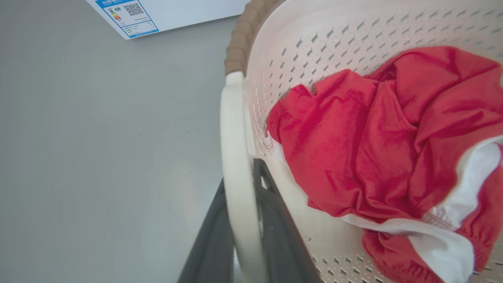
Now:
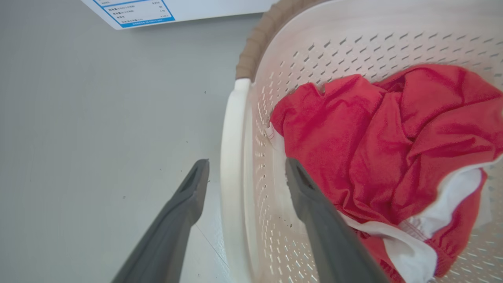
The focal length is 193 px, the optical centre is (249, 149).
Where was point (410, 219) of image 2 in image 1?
[433, 210]
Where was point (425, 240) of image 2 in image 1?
[454, 231]
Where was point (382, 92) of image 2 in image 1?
[375, 83]
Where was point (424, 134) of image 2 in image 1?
[428, 117]
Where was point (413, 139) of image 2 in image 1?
[417, 124]
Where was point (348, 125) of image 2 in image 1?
[346, 121]
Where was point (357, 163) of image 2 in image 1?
[364, 159]
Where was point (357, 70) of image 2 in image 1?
[348, 65]
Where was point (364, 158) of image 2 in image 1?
[370, 152]
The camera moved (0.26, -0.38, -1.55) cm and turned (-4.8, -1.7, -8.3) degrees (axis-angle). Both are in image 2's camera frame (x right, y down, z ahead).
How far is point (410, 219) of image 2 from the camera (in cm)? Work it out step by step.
Same point in image 1: (433, 210)
Lens distortion: too large to triangulate
Depth by eye ≈ 15.8 cm
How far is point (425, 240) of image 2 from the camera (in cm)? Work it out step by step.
Same point in image 1: (454, 231)
Lens distortion: too large to triangulate
Depth by eye ≈ 15.4 cm
